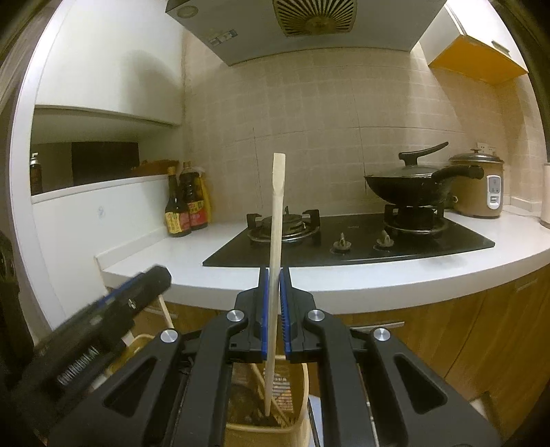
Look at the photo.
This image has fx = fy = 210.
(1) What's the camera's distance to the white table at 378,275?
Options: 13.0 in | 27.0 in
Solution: 13.0 in
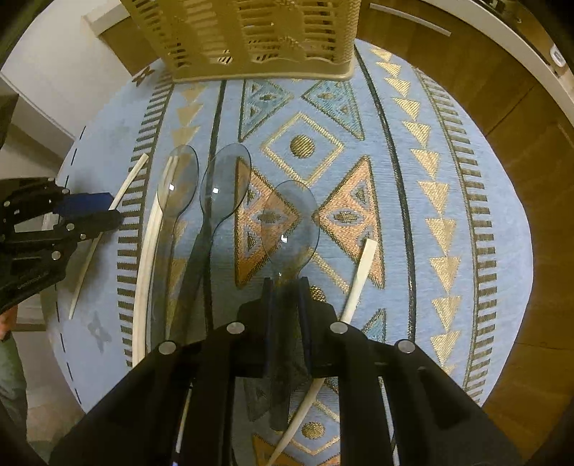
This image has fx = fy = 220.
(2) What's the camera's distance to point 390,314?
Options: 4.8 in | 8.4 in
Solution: 4.8 in
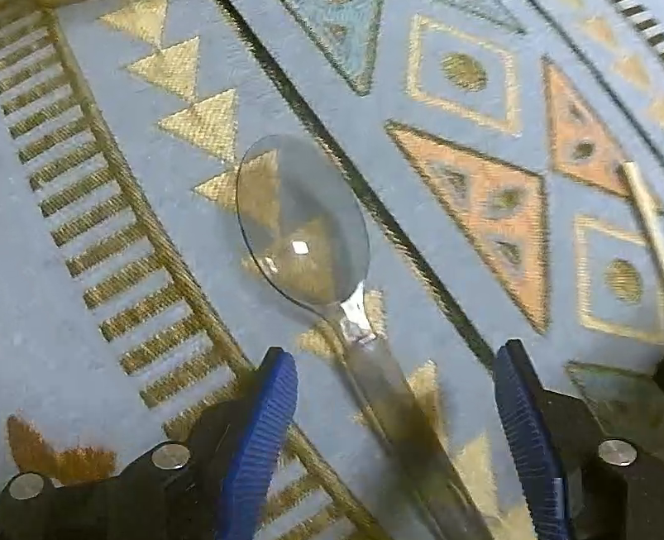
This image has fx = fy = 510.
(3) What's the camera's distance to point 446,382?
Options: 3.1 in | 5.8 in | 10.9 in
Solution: 5.8 in
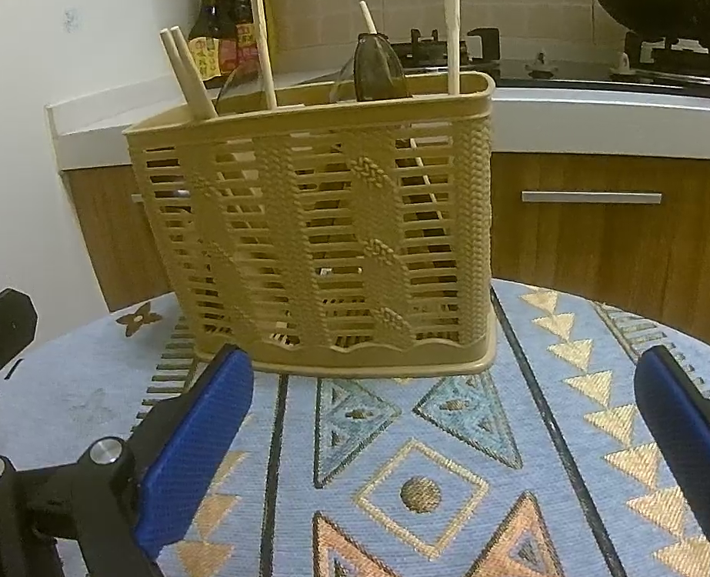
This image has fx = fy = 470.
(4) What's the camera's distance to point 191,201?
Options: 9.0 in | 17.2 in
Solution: 9.0 in
